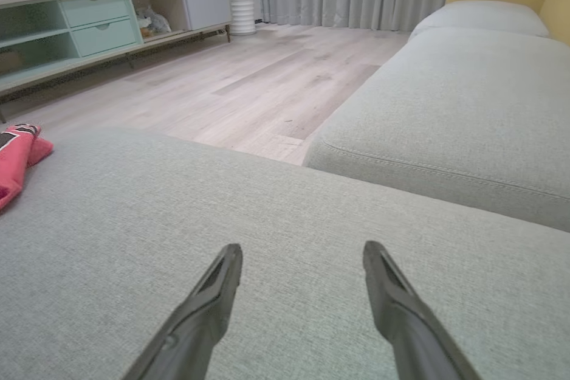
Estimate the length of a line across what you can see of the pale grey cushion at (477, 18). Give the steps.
Physical span ≈ 55.7 cm
Opposite edges: (422, 20), (539, 17)
Span in the image = √((539 - 422)² + (20 - 17)²) = 117 px
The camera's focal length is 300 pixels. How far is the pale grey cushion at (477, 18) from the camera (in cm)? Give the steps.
Depth = focal length × physical span / span in the image = 300 × 55.7 / 117 = 142.8 cm
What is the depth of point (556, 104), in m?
0.497
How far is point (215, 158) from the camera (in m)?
0.376
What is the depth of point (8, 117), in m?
1.522
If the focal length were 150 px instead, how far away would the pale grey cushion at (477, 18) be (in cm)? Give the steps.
Depth = focal length × physical span / span in the image = 150 × 55.7 / 117 = 71.4 cm
